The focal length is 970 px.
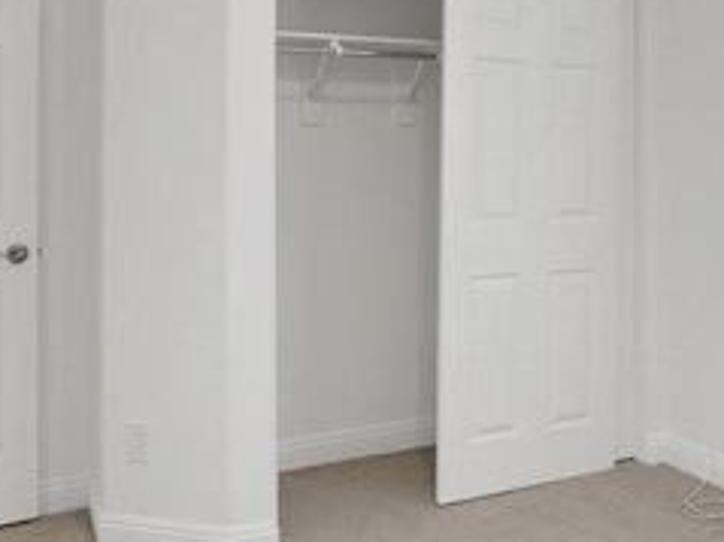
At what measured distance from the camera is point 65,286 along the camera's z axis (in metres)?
3.58

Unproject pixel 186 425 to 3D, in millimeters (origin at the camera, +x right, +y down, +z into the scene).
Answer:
(-505, 452, 3149)

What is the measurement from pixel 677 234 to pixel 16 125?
7.64 ft

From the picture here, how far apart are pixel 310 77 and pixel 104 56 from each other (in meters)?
0.87

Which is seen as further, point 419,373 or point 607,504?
point 419,373

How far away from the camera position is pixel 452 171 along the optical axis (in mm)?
3315

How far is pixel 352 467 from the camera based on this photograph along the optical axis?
12.8 ft

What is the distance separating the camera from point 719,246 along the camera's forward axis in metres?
3.33

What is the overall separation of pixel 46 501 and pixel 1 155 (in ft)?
3.84

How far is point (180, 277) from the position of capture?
10.2 feet

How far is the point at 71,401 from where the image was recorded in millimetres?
3627

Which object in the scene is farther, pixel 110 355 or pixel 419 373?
pixel 419 373

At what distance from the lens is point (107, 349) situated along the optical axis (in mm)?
3227

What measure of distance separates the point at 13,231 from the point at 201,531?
1.16 metres

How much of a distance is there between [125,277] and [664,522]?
187 centimetres

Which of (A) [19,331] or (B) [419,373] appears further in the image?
(B) [419,373]

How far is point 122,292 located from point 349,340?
3.55ft

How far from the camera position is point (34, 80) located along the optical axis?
3386mm

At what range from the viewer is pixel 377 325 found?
13.2 feet

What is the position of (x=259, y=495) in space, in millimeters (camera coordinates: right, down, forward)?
(-287, 665, 3136)

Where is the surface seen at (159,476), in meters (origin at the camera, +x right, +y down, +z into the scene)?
(-0.59, 0.61, 3.20)
